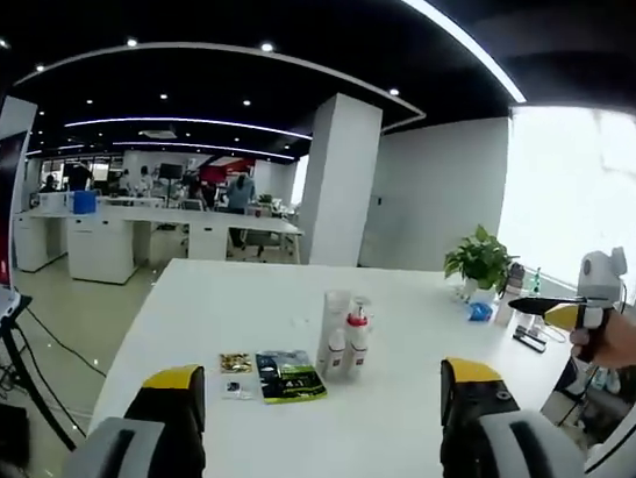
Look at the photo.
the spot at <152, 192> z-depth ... 4.6 metres
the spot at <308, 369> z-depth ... 0.4 metres
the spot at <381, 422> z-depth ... 0.3 metres
